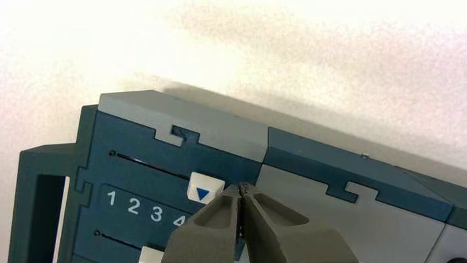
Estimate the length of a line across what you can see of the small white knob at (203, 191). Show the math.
True size ≈ 1.4 cm
Opposite edges: (201, 202), (208, 176)
Apparent size = √((208 − 201)² + (202 − 176)²) = 27 px
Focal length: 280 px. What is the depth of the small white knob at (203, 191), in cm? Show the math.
Distance = focal length × true size / apparent size = 280 × 1.4 / 27 = 14.5 cm
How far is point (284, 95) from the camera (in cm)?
22.5
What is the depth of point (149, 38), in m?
0.232
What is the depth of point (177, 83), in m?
0.236
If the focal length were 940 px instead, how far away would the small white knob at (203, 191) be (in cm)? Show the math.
Distance = focal length × true size / apparent size = 940 × 1.4 / 27 = 48.7 cm
